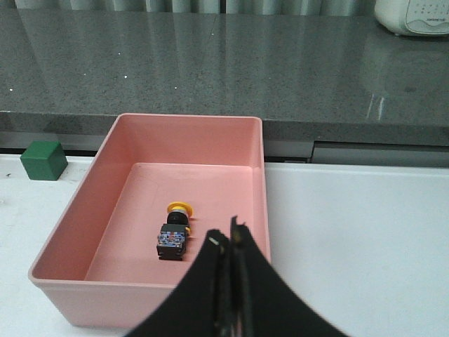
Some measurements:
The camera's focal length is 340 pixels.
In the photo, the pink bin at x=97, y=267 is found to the left of the gripper.
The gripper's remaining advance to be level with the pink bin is twenty-eight centimetres.
